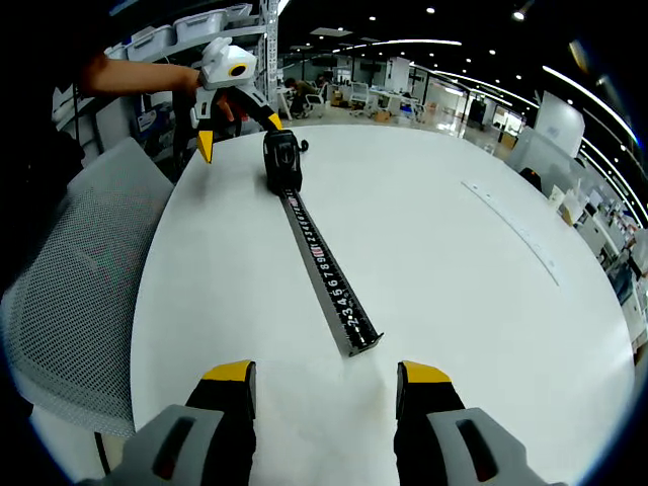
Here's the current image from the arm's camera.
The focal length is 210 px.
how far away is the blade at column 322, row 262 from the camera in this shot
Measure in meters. 0.195 m
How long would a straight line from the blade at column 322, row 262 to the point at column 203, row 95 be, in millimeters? 303 mm
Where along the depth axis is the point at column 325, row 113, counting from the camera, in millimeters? 3483 mm
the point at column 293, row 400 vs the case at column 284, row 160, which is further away the case at column 284, row 160
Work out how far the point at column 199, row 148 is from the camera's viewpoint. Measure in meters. 0.228 m
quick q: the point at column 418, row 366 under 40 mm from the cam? no
